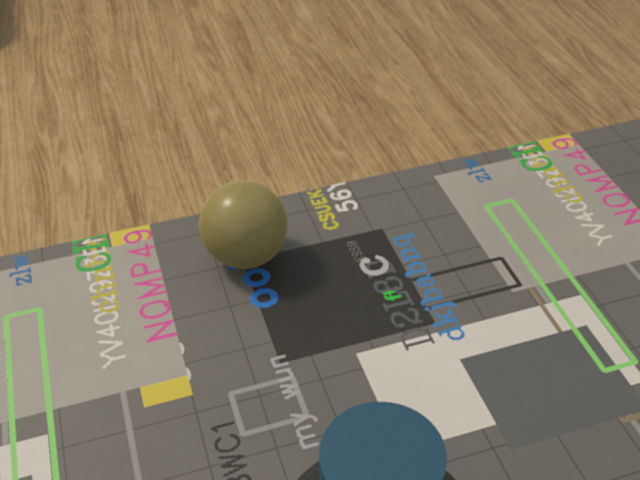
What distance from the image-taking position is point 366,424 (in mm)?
205

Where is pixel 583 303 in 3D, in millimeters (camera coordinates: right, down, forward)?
(123, 30, 397)

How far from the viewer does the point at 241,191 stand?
39.5 centimetres

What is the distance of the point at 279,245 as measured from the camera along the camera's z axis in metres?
0.404

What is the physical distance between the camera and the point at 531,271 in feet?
1.355

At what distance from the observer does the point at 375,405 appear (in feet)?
0.686

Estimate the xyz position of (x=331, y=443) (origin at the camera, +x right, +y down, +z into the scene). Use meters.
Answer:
(0.003, 0.048, 0.201)

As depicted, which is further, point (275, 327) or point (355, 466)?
point (275, 327)

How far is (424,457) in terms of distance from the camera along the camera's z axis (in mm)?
198

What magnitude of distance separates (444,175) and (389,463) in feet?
0.957

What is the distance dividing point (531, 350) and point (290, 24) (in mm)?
1844

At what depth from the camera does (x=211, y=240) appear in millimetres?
396

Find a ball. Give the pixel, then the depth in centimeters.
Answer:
(243, 224), 38.9 centimeters

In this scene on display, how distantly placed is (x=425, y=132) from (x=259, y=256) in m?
1.407

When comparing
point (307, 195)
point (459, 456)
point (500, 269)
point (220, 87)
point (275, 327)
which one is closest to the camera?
point (459, 456)

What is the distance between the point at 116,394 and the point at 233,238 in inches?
3.40

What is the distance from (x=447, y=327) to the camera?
387mm

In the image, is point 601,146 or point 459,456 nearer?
point 459,456
